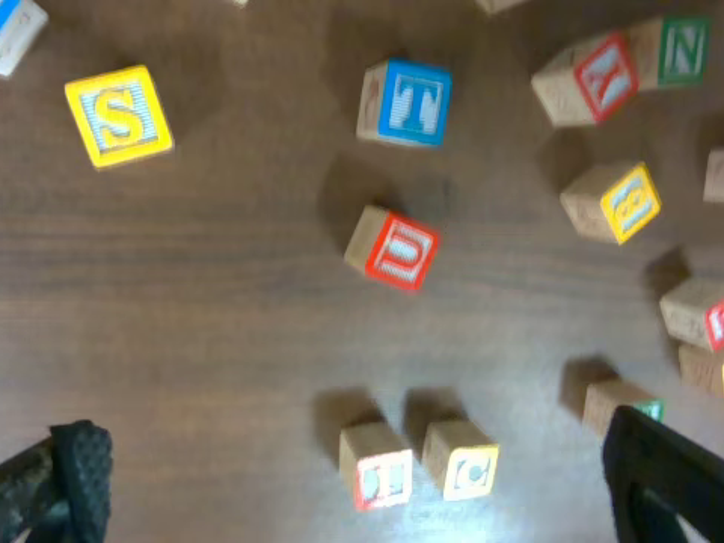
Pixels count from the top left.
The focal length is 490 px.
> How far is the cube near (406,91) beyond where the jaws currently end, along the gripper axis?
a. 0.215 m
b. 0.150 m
b
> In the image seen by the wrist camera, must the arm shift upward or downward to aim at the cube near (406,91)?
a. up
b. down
a
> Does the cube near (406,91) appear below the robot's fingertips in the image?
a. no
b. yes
a
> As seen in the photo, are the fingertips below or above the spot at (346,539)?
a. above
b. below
a
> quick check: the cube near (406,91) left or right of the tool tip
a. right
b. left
a
